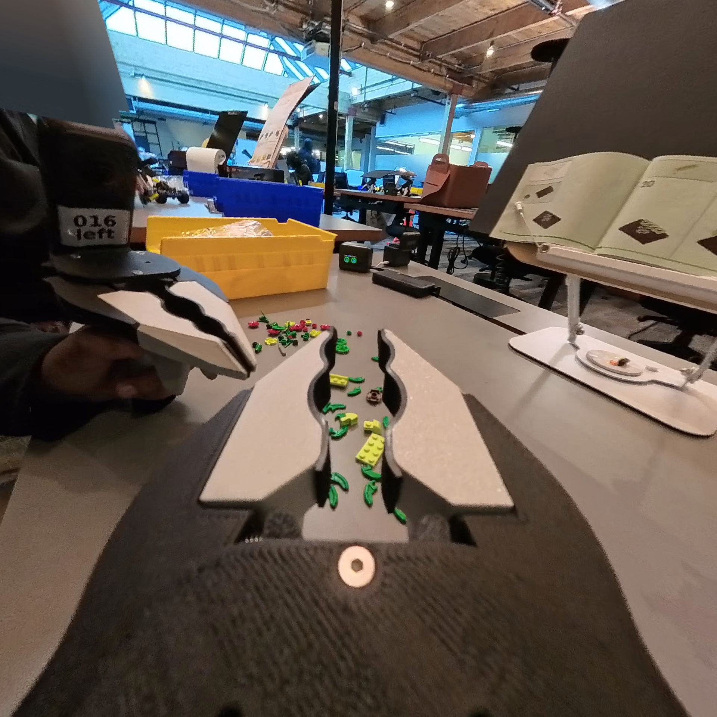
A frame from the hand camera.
Which one is farther, camera-wise: point (565,296) or point (534,172)?
[A] point (565,296) [B] point (534,172)

[A] point (565,296)

Depth estimate for point (638,612), please.
[A] 6.5 inches [B] 3.4 inches [C] 12.3 inches

[A] 6.5 inches

Where along the depth axis is point (444,391), counting from the camera?
[A] 7.9 inches [B] 16.7 inches [C] 3.7 inches [D] 35.2 inches

[C] 3.7 inches

Compute the norm of the vector from point (565,296) to point (444,391).
[A] 265.2 inches [B] 151.5 inches

[B] 151.5 inches

Looking at this photo, what's the depth of point (570,170)?
[A] 28.6 inches [B] 14.1 inches [C] 40.7 inches [D] 20.1 inches

[B] 14.1 inches

How big is the depth gap between point (226,136) and point (590,484)?
[A] 153.5 inches [B] 17.3 inches [C] 35.8 inches [D] 74.1 inches

[D] 74.1 inches

